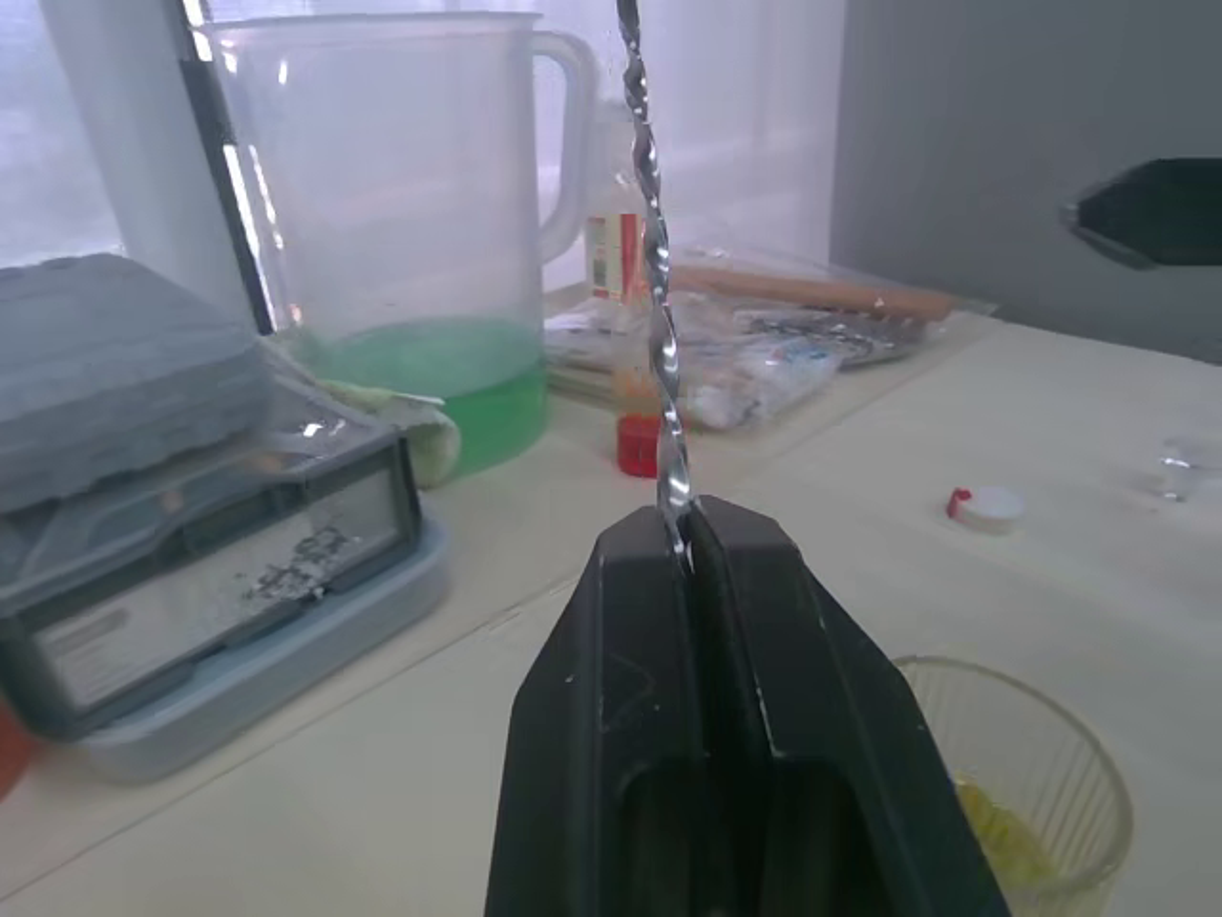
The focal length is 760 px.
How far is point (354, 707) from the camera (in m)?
0.310
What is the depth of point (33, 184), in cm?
59.7
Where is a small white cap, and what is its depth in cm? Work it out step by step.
Pixel: (990, 511)
Endpoints: (946, 511), (1024, 511)
Apparent size = 1024 - 946 = 78 px
Actual size ≈ 4.0 cm
Depth = focal length × actual size / apparent size = 760 × 4.0 / 78 = 39.0 cm
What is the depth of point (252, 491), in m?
0.285
